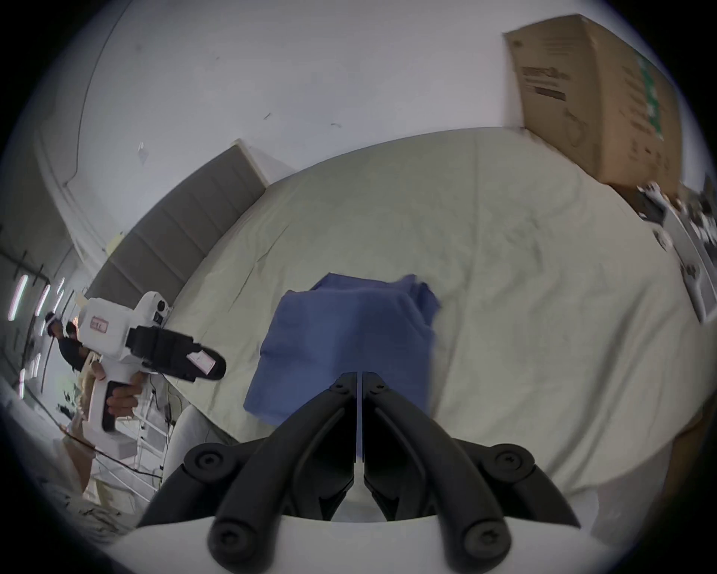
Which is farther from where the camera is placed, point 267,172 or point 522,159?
point 267,172

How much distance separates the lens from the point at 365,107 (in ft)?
2.527

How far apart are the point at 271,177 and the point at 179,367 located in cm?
132.9

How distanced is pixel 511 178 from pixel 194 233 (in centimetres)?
117.3

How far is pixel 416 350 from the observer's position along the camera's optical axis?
0.690 ft

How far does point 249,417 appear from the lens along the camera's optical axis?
24.5 cm

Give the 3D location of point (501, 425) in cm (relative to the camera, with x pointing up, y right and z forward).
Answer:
(-13.5, 14.0, 14.8)

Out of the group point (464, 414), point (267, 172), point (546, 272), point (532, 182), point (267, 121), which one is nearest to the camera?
point (464, 414)

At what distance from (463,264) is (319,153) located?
3.534ft

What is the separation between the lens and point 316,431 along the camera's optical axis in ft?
0.199

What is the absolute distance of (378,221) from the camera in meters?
0.429

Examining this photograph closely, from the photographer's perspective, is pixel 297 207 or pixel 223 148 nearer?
pixel 297 207

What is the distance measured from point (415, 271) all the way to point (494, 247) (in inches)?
5.23

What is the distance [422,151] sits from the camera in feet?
2.105

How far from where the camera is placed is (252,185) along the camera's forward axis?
1.068 m

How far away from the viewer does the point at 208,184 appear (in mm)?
805

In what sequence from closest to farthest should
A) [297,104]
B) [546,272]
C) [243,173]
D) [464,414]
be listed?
[464,414], [546,272], [297,104], [243,173]

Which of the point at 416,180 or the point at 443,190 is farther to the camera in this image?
the point at 416,180

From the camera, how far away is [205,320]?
1.473 ft

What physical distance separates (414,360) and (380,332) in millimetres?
47

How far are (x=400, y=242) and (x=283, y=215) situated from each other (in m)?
0.478

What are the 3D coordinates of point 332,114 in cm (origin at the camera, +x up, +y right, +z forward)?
(85.9, -12.8, 82.6)

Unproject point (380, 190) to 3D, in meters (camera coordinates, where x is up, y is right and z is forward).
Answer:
(0.259, 0.060, 0.526)
